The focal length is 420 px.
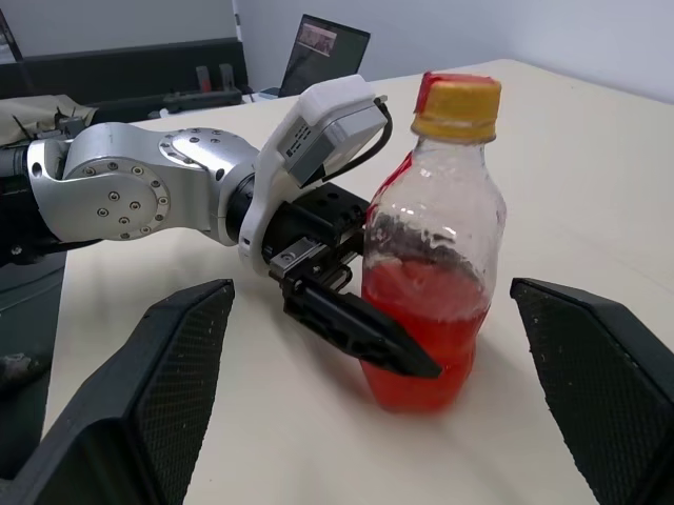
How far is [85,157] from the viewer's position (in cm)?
22.0

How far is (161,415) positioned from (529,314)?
0.079 m

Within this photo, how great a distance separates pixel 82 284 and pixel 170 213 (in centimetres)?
14.7

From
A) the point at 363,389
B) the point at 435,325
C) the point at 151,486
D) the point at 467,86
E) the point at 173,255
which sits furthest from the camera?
the point at 173,255

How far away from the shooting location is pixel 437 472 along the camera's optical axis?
204 mm

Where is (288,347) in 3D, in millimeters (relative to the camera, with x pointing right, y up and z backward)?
(-27, -62, -272)

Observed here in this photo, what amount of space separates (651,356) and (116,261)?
37.4 cm

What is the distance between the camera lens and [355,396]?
24.1 centimetres

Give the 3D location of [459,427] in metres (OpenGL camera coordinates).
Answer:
(0.070, -0.094, -0.222)

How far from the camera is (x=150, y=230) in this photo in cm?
24.7

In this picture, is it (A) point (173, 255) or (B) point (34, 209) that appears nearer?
(B) point (34, 209)

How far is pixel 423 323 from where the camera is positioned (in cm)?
18.0

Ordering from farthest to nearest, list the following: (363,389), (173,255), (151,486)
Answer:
1. (173,255)
2. (363,389)
3. (151,486)

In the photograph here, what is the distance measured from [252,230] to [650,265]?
302 millimetres

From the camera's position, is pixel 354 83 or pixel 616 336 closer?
pixel 616 336

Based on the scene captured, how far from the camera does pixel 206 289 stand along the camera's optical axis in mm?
89

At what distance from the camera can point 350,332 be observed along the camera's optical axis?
0.594ft

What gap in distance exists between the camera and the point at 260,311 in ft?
0.979

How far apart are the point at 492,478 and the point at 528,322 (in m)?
0.144

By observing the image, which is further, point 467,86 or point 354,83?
point 354,83

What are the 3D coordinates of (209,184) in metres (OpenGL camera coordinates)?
(-0.069, 0.039, -0.240)

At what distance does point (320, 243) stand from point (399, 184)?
0.056 meters

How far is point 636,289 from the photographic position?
0.296 m
